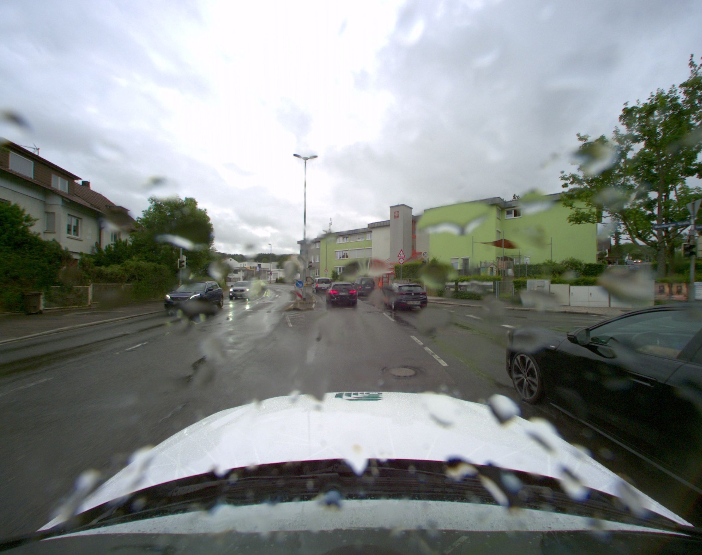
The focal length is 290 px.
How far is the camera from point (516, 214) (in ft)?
128

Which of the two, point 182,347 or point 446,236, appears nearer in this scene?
point 182,347

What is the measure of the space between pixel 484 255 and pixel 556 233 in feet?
25.8

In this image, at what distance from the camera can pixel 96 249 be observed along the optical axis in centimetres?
2267

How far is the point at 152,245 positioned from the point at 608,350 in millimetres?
28509

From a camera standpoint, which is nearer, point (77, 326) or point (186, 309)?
point (77, 326)

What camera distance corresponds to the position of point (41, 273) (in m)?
13.1

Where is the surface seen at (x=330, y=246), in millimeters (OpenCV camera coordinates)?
(-4180, -6245, 60932)

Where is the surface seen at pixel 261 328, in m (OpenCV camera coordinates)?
(-2.92, 1.66, 9.58)

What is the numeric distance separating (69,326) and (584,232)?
4151 centimetres

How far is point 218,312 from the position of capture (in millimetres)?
14057

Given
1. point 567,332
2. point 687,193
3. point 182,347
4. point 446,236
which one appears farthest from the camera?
point 446,236

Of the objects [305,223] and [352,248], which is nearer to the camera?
[305,223]

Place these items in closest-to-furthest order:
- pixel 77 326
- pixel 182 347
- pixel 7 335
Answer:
pixel 182 347 < pixel 7 335 < pixel 77 326

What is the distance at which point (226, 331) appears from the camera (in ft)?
30.1

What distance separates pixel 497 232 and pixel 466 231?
11.5ft

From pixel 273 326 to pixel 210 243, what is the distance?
19.6 metres

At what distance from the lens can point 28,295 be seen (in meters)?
12.5

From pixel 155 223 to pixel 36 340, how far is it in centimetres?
1917

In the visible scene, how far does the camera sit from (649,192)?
903 inches

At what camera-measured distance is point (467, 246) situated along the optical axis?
37.0 metres

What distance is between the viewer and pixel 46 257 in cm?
1347

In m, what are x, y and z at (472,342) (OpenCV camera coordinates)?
(3.02, 1.59, 7.11)
